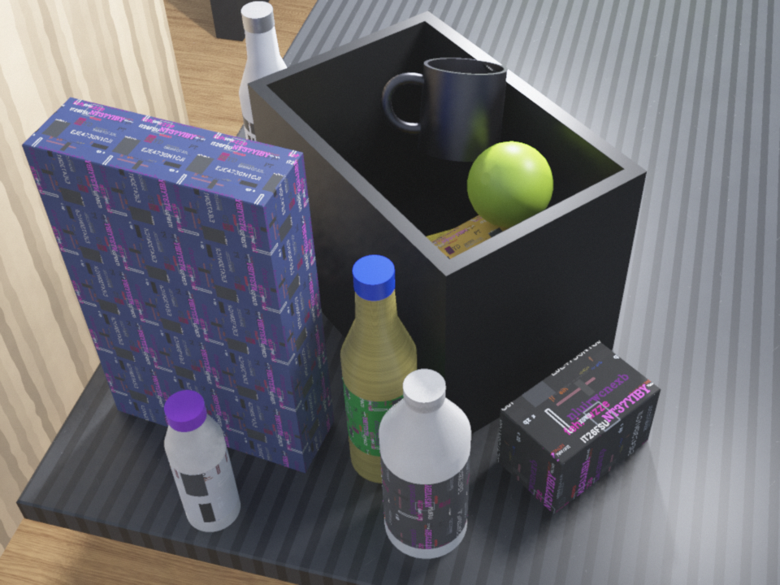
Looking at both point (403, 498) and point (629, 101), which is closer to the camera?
point (403, 498)

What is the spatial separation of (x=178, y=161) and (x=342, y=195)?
0.178 meters

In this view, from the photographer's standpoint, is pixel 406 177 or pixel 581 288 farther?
pixel 406 177

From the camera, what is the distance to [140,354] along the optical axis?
2.863 ft

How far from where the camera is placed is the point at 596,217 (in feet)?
2.724

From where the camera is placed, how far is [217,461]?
810 millimetres

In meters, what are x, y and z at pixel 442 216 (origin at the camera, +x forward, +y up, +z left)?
(1.124, 0.082, -0.057)

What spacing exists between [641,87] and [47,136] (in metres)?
0.787

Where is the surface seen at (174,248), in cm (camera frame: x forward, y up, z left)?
(75.0, 3.2, 15.6)

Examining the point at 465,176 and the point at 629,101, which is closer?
the point at 465,176

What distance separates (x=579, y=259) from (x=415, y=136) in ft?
0.979

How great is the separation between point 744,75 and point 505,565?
0.751 meters

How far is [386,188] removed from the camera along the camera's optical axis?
1110 millimetres

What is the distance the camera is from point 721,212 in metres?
1.119

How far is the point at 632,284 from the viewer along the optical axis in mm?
1049

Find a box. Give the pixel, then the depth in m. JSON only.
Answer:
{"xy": [192, 271], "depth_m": 0.762}

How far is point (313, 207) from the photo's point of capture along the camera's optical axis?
3.047 feet

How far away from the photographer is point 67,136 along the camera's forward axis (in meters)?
0.739
